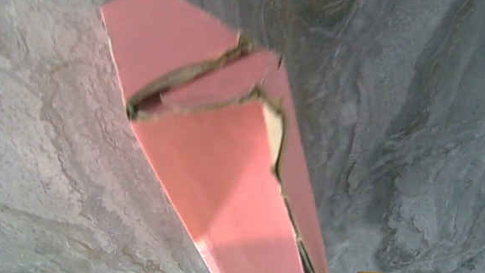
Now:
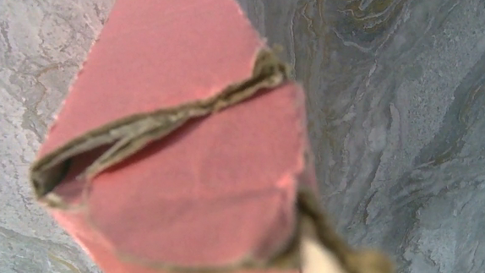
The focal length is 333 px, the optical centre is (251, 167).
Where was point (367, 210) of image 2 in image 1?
[349, 180]
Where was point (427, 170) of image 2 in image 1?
[399, 140]
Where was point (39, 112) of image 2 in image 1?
[54, 106]
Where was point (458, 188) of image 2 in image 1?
[430, 156]
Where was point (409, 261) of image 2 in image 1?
[394, 229]
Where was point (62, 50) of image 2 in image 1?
[71, 50]
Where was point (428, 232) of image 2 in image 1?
[409, 200]
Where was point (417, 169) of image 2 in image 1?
[390, 140]
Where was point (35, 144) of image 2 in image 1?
[52, 133]
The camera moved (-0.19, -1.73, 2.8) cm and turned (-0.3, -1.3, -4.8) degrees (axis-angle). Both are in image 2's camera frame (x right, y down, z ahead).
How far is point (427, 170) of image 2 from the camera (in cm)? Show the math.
Same point in image 1: (399, 140)
Lens distortion: small
Corrected for the turn = (399, 140) rotated by (0.3, 1.3, 4.8) degrees = (410, 151)
Parallax in y = 151 − 170 = -19 px
Pixels from centre = 151 − 167 = -16 px
Depth = (focal length × move down − pixels from centre × move ahead) ÷ parallax = (333 × (-1.73) − (-16) × 2.8) ÷ (-19) = (-576.09 − (-44.8)) ÷ (-19) = -531.29 ÷ (-19) = 28.0 cm
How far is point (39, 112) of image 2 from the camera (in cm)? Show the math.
Same point in image 1: (54, 106)
Lens distortion: small
Corrected for the turn = (54, 106) rotated by (0.3, 1.3, 4.8) degrees = (70, 89)
Parallax in x = 70 − 39 = 31 px
Pixels from centre = 70 − 251 = -181 px
Depth = (focal length × move right − pixels from centre × move ahead) ÷ parallax = (333 × (-0.19) − (-181) × 2.8) ÷ 31 = (-63.27 − (-506.8)) ÷ 31 = 443.53 ÷ 31 = 14.3 cm
